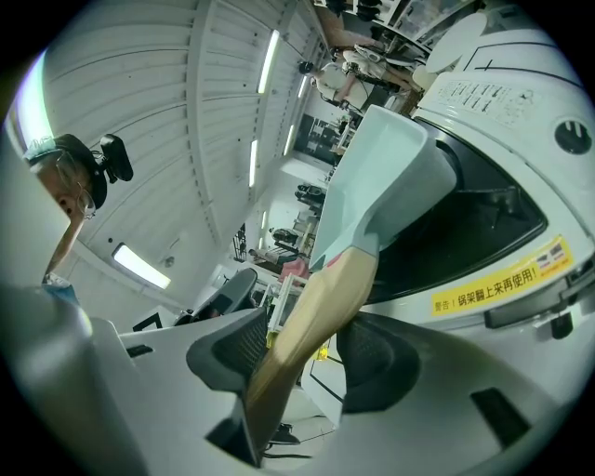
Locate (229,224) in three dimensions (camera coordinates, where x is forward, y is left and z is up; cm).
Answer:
(432.4, 234.6, 48.0)

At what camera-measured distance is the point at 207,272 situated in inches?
138.49

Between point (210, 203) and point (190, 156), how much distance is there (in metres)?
1.057

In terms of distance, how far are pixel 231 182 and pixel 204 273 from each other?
2684mm

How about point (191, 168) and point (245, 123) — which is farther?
point (245, 123)

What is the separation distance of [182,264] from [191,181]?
1.840 meters

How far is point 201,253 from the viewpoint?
3.288 metres

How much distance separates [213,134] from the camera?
197.8 cm

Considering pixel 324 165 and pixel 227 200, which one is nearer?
pixel 227 200

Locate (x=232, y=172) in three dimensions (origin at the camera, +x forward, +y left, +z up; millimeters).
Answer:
(3286, 1775, 1762)

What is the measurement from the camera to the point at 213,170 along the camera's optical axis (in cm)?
251.9

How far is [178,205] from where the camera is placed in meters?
1.977

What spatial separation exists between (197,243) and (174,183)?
1.681 metres

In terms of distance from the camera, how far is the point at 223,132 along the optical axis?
86.46 inches

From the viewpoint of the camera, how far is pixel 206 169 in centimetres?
207.1

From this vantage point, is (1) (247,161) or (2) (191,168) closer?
(2) (191,168)

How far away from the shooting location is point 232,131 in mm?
2442
